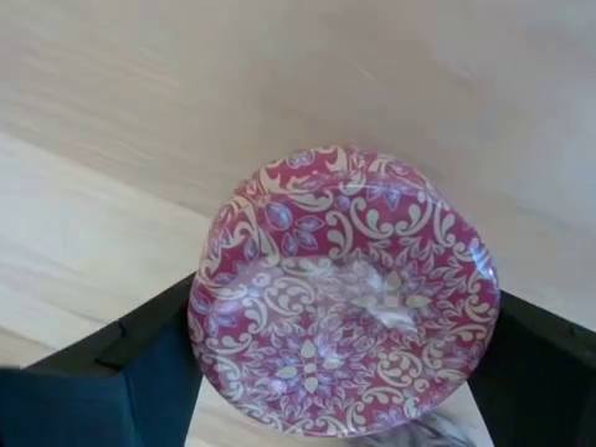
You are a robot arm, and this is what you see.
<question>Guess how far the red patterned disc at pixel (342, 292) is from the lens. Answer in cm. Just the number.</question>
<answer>7.6</answer>
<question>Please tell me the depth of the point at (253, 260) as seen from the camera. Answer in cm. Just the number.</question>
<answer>7.4</answer>
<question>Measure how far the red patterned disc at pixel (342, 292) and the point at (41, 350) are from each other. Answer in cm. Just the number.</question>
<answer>17.2</answer>
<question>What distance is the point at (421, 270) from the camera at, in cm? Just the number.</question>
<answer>7.5</answer>
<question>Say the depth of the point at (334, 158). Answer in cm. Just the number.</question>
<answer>7.8</answer>
